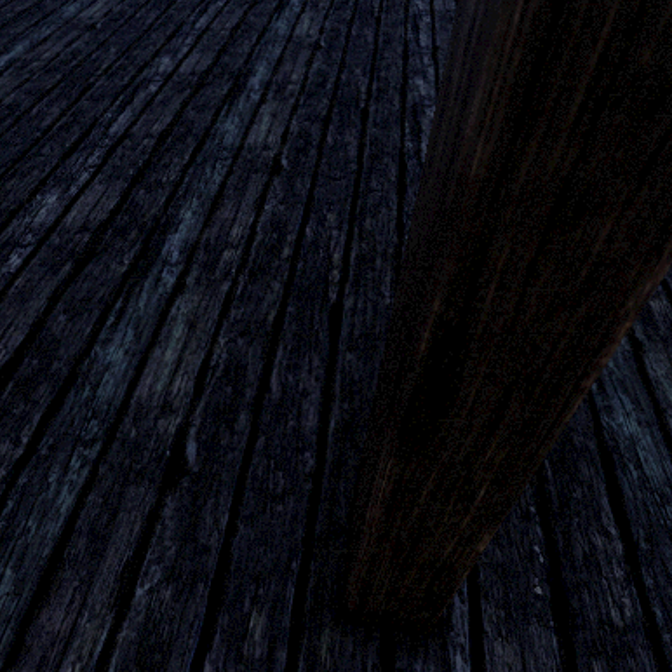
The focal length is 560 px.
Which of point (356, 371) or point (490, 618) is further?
point (356, 371)

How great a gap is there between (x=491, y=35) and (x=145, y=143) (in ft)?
10.8

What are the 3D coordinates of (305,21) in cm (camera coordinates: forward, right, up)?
(503, -30, 292)

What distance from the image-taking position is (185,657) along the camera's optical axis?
1.52 metres

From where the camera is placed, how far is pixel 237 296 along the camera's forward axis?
249 centimetres

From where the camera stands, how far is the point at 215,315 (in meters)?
2.39

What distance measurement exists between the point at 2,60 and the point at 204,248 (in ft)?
9.63

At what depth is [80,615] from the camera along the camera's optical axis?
156 centimetres

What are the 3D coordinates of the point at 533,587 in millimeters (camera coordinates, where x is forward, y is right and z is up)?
(1750, 578, -745)

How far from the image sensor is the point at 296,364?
7.38 feet

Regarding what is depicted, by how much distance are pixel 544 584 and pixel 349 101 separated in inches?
130

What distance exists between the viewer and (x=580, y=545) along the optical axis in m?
1.85

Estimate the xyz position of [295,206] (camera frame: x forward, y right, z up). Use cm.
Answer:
(300, -24, 71)

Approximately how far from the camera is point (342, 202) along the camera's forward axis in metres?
3.06

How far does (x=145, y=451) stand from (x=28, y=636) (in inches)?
24.4

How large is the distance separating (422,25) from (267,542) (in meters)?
4.99

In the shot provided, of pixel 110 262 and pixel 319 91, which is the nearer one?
pixel 110 262

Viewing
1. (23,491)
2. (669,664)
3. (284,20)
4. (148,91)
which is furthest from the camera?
(284,20)

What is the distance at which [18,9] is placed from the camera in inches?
191

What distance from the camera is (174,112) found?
3.66m

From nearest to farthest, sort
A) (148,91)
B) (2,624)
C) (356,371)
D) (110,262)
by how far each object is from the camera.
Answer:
(2,624), (356,371), (110,262), (148,91)

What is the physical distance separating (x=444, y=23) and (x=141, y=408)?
4.82m

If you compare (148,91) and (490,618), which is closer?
(490,618)
